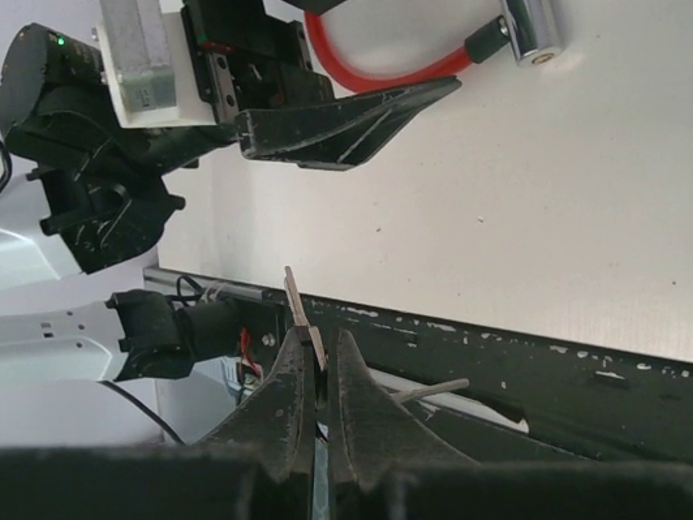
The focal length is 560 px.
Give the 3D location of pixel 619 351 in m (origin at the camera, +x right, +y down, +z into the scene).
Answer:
(0.147, 0.049, 0.305)

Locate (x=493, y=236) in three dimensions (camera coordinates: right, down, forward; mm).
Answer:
(93, -15, 361)

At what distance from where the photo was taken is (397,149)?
0.42 metres

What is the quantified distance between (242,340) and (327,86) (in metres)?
0.34

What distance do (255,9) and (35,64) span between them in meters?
0.12

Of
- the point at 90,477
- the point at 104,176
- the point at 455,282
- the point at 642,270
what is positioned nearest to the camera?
the point at 90,477

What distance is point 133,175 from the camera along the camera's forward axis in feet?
1.12

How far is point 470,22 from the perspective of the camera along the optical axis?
0.35m

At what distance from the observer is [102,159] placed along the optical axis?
1.039 feet

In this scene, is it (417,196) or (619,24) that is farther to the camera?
(417,196)

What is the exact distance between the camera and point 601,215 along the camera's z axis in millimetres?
305

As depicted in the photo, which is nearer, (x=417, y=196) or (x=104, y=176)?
(x=104, y=176)

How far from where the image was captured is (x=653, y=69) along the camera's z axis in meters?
0.28

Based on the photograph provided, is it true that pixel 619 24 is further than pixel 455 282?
No

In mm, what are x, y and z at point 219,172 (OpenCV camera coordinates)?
(-146, -100, 644)

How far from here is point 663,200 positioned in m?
0.28

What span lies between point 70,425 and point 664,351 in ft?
2.67

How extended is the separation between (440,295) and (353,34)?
8.37 inches

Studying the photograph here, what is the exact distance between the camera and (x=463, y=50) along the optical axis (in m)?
0.35

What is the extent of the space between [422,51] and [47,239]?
0.902ft

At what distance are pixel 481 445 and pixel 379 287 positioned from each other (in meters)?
0.14

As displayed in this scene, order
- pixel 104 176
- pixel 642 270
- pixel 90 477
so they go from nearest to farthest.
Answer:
pixel 90 477 < pixel 642 270 < pixel 104 176

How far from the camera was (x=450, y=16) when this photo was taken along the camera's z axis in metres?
0.37
